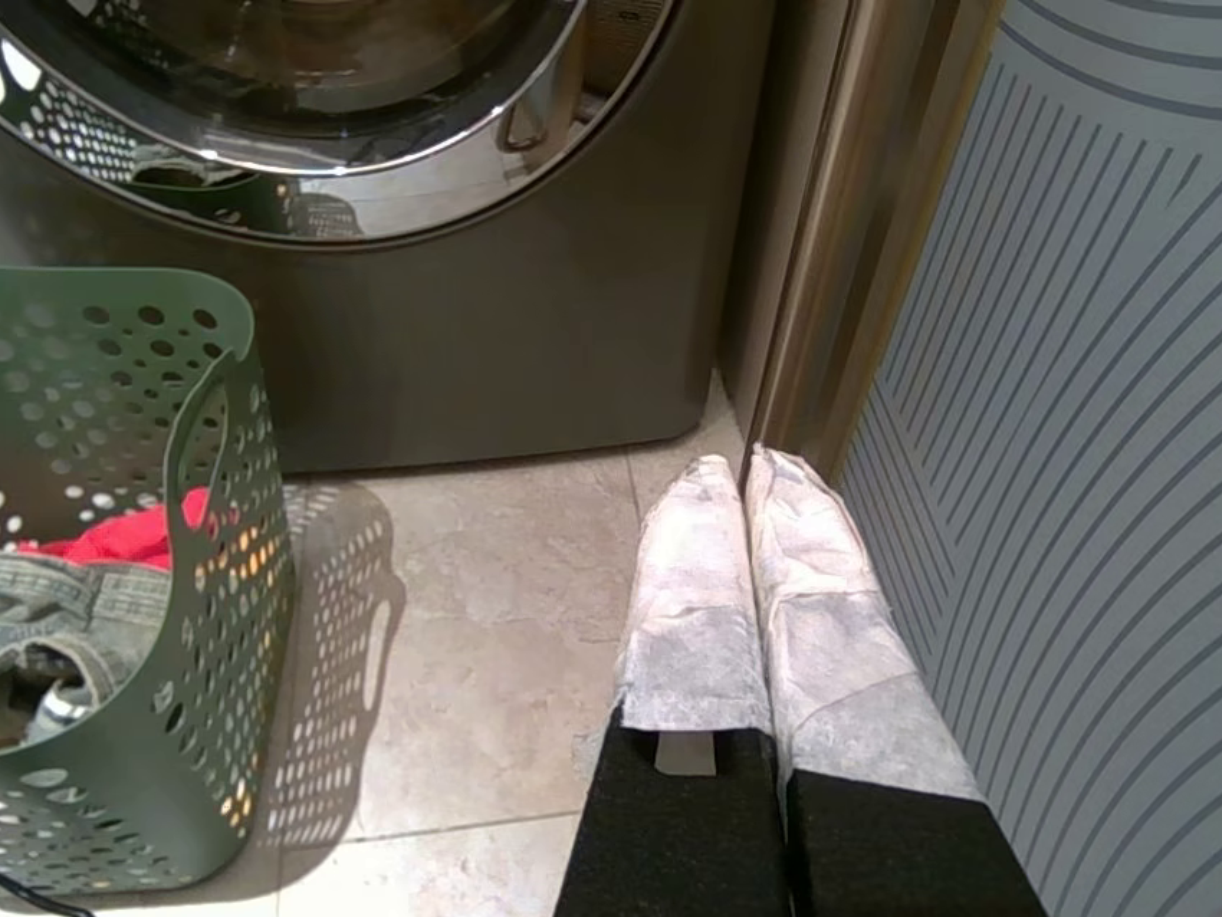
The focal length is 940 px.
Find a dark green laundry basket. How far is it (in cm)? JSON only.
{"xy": [30, 401], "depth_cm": 73.2}
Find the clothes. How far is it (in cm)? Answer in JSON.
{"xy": [51, 617], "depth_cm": 63.7}
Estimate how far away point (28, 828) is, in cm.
52.3
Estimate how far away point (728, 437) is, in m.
1.02
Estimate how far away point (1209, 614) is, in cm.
26.1
